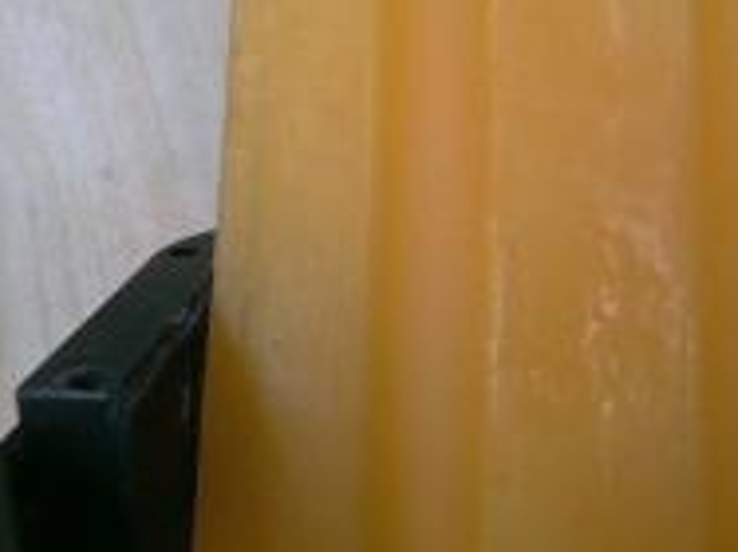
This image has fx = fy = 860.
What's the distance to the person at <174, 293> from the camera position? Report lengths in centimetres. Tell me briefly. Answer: The camera can't see the person from here.
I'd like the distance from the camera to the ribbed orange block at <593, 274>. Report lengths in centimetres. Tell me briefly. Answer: 7.3 centimeters from the camera.
